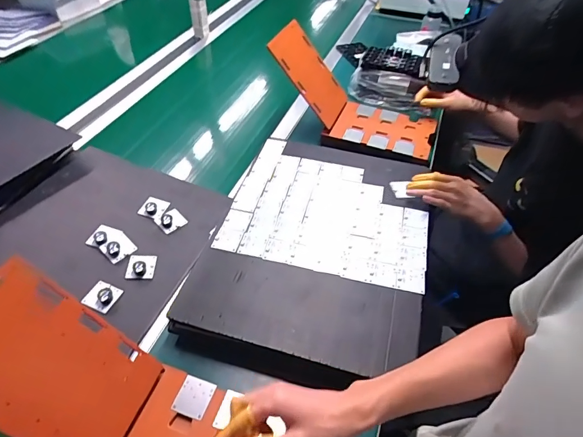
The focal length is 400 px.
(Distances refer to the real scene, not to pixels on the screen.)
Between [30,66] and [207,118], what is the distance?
625 millimetres

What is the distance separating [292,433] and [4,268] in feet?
1.15

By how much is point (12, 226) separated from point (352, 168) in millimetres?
618

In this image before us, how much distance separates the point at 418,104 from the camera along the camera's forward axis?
3.137 ft

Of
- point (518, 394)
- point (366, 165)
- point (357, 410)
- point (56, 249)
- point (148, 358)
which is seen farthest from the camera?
point (366, 165)

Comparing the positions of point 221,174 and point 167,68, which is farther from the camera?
point 221,174

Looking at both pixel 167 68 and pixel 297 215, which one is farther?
pixel 167 68

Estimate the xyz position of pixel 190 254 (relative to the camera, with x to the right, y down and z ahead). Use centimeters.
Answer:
(-18.0, 6.4, 71.9)

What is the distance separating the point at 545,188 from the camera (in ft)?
2.31

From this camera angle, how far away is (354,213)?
0.74m

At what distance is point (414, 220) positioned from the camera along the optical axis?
71.9 cm

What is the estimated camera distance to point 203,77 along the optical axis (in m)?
1.41

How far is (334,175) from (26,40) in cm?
110.3

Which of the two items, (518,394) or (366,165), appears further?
(366,165)

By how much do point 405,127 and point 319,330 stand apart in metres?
0.56

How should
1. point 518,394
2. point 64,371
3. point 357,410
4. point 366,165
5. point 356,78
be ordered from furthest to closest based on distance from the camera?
point 356,78
point 366,165
point 64,371
point 357,410
point 518,394

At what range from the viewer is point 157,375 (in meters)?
0.53

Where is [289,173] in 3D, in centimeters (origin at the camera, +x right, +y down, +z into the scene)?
(-0.3, -9.0, 80.5)

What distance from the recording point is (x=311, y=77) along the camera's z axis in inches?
36.88

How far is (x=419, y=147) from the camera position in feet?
2.90

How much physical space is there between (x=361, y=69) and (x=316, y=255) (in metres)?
0.57

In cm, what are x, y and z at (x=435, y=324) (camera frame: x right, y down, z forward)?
(33.1, 24.4, 92.5)

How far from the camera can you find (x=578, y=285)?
0.955 ft
